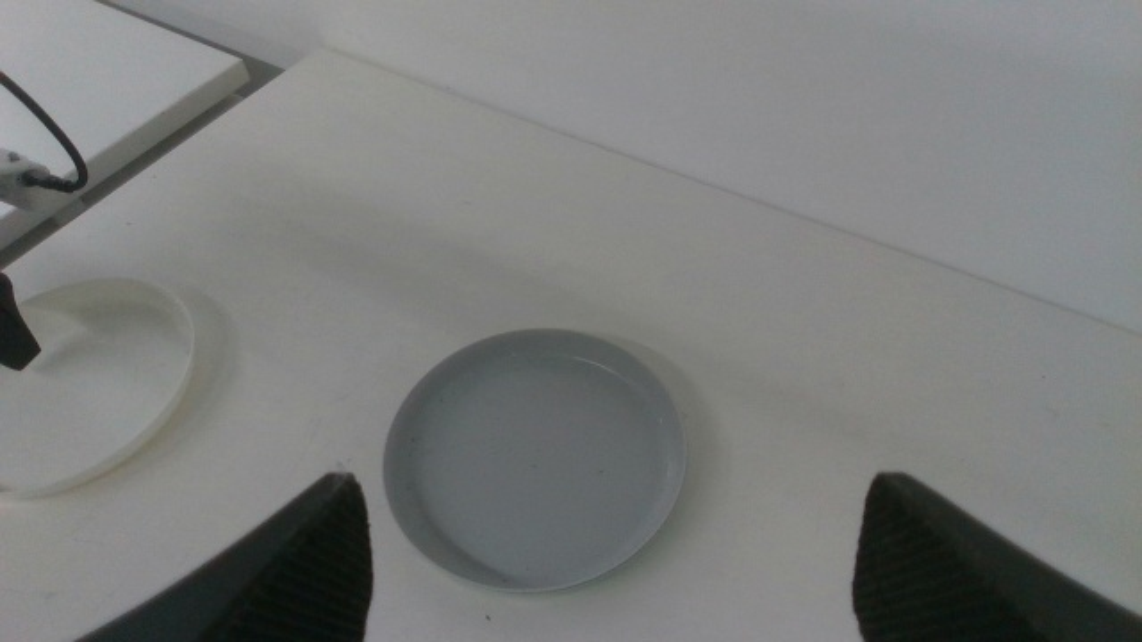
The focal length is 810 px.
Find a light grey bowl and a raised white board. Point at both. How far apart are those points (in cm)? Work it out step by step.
Light grey bowl: at (534, 453), depth ≈ 51.7 cm
Raised white board: at (124, 72), depth ≈ 83.1 cm
Gap across the image ≈ 55.2 cm
Depth gap = 83.1 - 51.7 = 31.4 cm
Distance = √(gap across the image² + depth gap²) = √(55.2² + 31.4²) = 63.5 cm
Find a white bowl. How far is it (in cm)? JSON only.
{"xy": [81, 386], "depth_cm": 57.9}
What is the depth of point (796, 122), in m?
0.59
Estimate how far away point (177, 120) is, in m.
0.81
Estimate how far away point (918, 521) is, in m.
0.10
